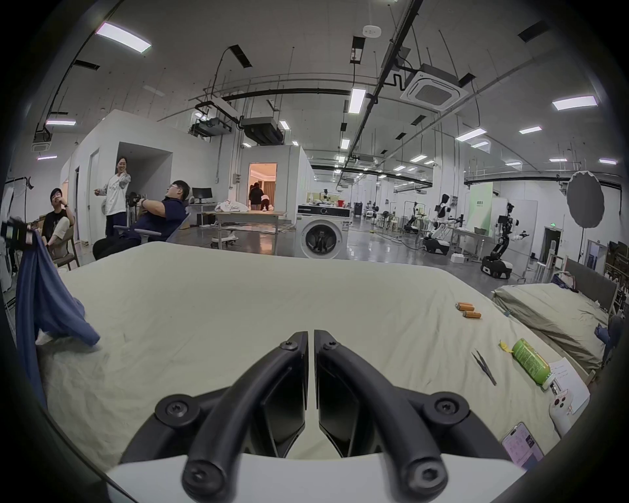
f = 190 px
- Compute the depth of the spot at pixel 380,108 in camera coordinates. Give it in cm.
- Estimated at 577.0 cm.
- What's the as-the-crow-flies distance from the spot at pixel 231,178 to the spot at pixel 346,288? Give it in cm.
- 694.0 cm or so.
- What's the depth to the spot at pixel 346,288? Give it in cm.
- Its depth is about 67.0 cm.
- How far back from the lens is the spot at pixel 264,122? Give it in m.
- Roughly 4.761 m.
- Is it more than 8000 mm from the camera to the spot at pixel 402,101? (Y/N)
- N
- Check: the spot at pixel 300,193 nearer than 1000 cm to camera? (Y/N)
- Y
